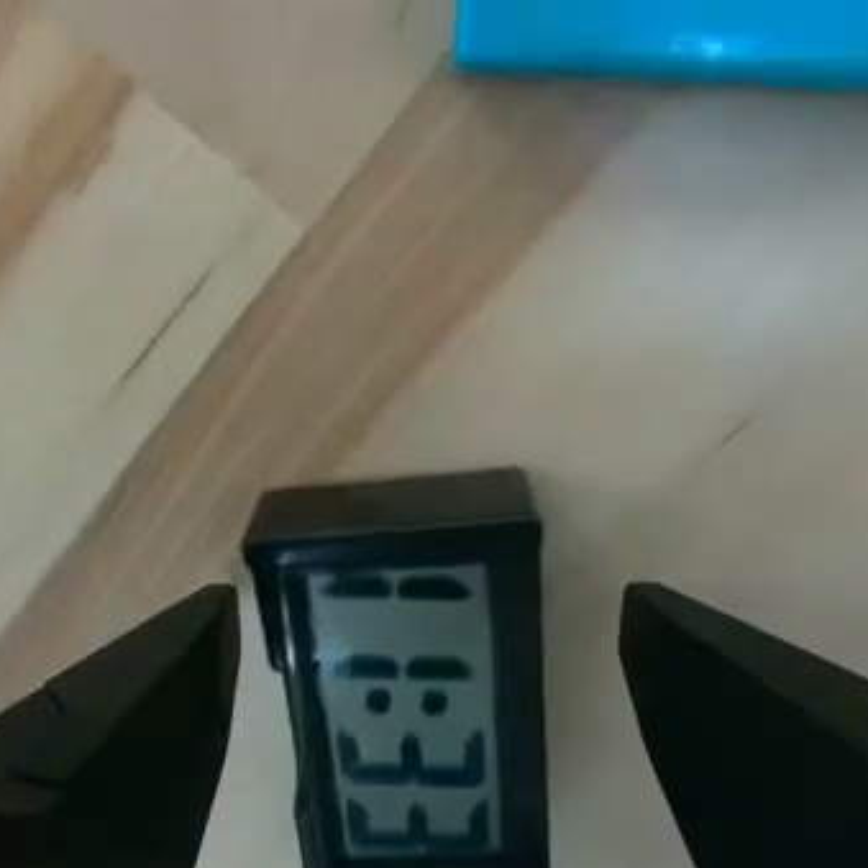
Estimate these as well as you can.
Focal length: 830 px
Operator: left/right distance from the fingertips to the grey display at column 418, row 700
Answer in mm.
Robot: 4 millimeters left
